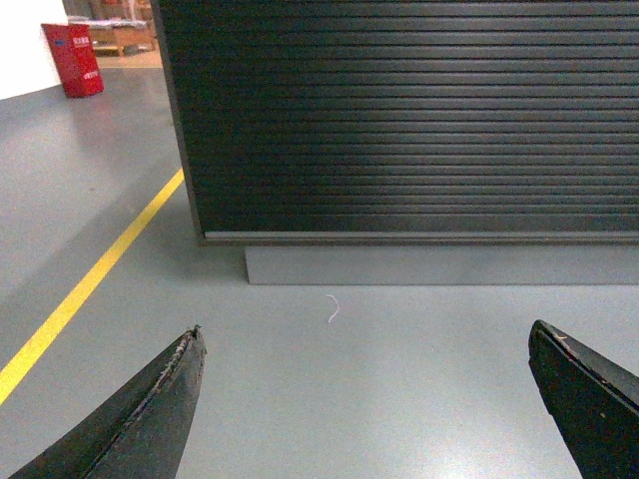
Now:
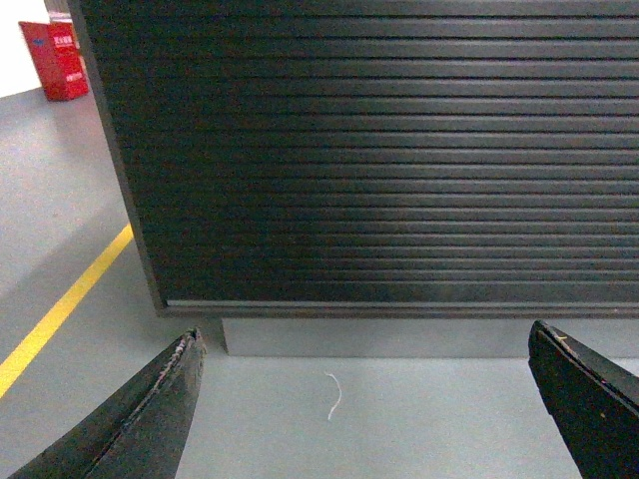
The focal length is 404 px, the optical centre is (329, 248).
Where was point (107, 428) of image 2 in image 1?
on the gripper
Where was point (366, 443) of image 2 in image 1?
[364, 340]
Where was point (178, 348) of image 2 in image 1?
on the gripper
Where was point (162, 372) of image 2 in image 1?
on the gripper
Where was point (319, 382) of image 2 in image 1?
[327, 301]
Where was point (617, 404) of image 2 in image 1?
on the gripper
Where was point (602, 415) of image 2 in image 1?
on the gripper
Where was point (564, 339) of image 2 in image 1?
on the gripper
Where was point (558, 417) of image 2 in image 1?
on the gripper
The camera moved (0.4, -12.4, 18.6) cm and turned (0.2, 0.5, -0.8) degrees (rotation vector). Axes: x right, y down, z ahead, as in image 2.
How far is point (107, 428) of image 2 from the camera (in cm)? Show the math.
In image 1: it moves with the camera, so can't triangulate
Depth ≈ 6.8 cm
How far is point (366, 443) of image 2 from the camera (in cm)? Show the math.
In image 1: (364, 340)
Lens distortion: small
Without the rotation = (364, 340) rotated by (-0.2, -0.5, 0.8) degrees = (359, 342)
Disparity in y = 342 − 443 = -101 px
Pixels from centre = 342 − 248 = 94 px
Depth = (focal length × move down − pixels from centre × move ahead) ÷ disparity = (404 × (-12.4) − 94 × 18.6) ÷ (-101) = (-5009.6 − 1748.4) ÷ (-101) = -6758 ÷ (-101) = 66.9 cm
